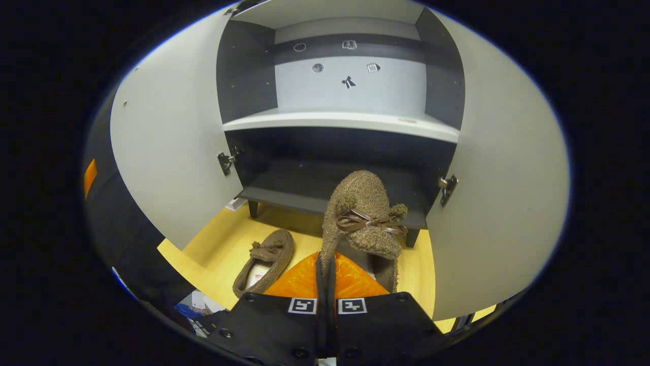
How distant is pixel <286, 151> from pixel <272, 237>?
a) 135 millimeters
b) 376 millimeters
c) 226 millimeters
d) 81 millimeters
b)
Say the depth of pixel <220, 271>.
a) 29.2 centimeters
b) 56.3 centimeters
a)
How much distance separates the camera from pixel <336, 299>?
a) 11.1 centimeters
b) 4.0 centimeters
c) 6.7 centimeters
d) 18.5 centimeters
c)
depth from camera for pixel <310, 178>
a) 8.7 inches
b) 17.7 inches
b)
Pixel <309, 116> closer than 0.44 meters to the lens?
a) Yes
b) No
a)
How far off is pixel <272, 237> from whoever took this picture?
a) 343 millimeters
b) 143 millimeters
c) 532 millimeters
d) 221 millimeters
a)
